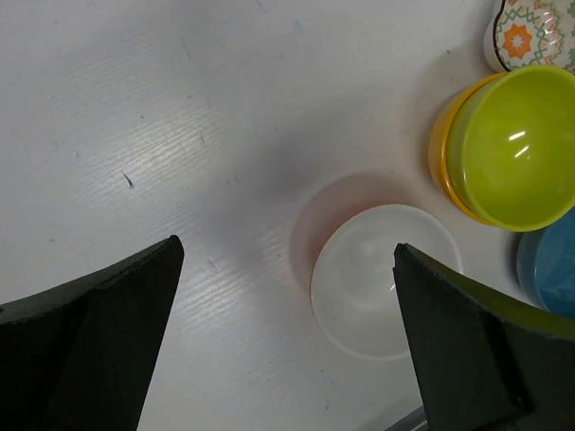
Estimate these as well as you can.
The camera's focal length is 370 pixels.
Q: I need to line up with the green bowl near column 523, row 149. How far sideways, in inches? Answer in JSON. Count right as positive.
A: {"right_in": 7}
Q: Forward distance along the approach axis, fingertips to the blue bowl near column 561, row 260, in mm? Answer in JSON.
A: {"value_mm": 107}
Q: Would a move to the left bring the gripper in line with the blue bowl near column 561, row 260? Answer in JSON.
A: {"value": false}
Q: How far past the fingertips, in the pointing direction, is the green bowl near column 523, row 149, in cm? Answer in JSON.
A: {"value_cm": 14}
